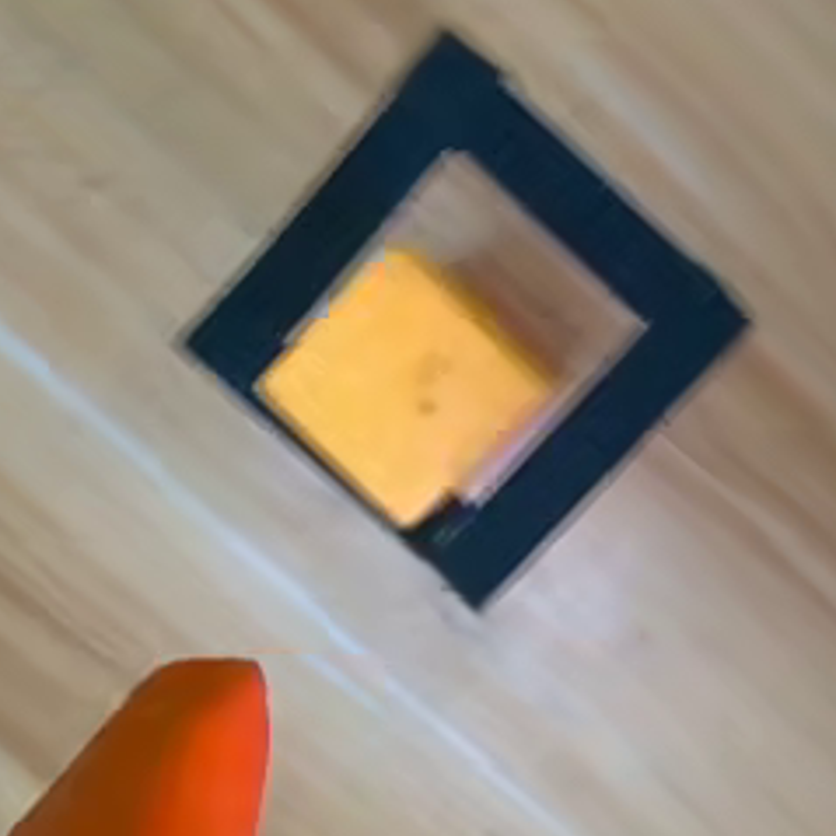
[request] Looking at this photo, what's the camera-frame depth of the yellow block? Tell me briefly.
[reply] Roughly 26.5 cm.
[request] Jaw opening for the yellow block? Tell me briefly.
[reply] Best guess: 4.3 cm.
